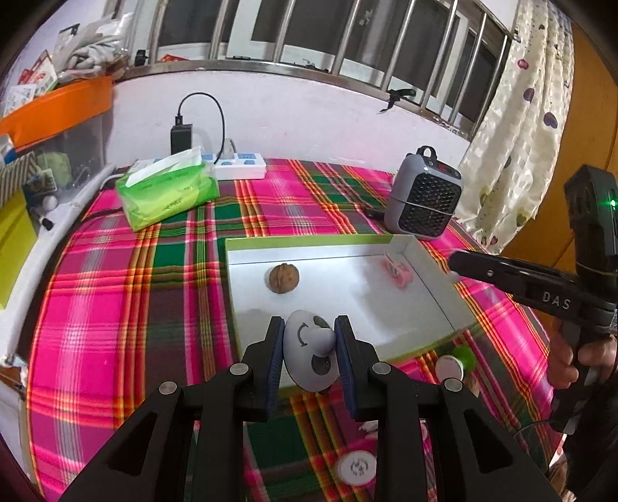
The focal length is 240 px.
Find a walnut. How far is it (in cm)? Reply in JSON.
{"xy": [284, 278], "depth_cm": 21.6}
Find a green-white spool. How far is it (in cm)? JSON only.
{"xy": [455, 363], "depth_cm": 17.3}
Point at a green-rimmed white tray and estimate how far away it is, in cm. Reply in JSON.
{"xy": [309, 241], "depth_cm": 25.3}
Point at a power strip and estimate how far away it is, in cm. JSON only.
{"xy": [239, 166], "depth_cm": 37.6}
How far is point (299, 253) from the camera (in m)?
0.261
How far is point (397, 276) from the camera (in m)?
0.273
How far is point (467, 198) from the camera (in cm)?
68.9
